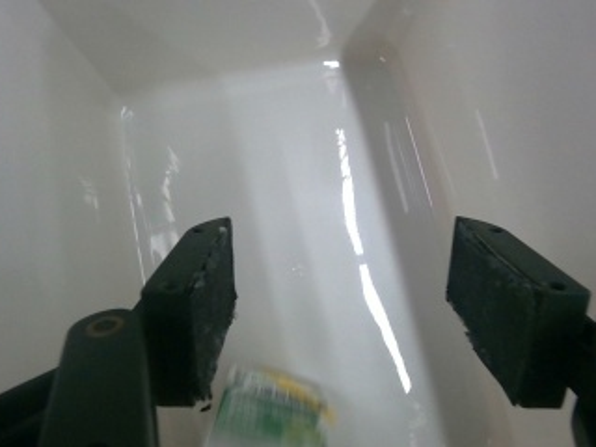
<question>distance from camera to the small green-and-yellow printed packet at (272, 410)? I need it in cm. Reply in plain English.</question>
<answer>The distance from the camera to the small green-and-yellow printed packet at (272, 410) comes out to 19.4 cm.</answer>
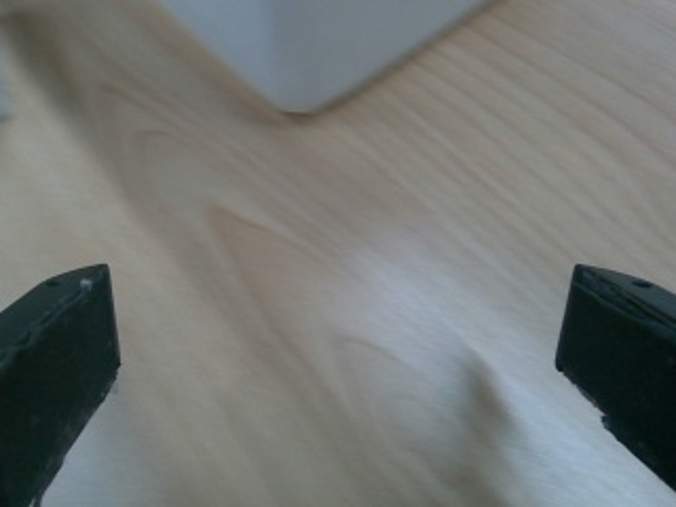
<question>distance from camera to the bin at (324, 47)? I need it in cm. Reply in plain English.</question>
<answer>The distance from the camera to the bin at (324, 47) comes out to 13.5 cm.</answer>
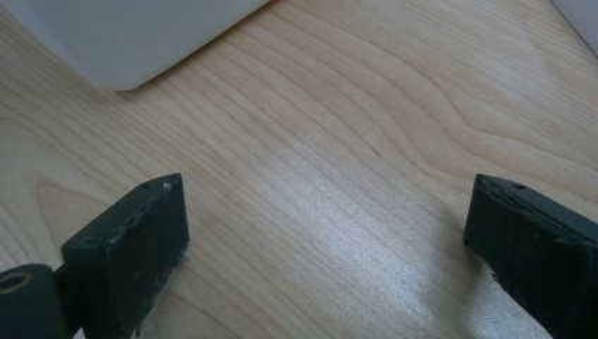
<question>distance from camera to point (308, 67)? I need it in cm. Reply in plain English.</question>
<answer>The distance from the camera to point (308, 67) comes out to 13.4 cm.</answer>
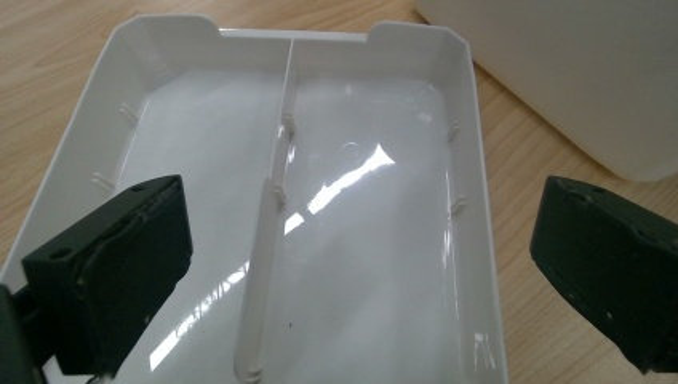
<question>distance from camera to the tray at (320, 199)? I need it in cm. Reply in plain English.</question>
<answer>The distance from the camera to the tray at (320, 199) comes out to 16.4 cm.</answer>
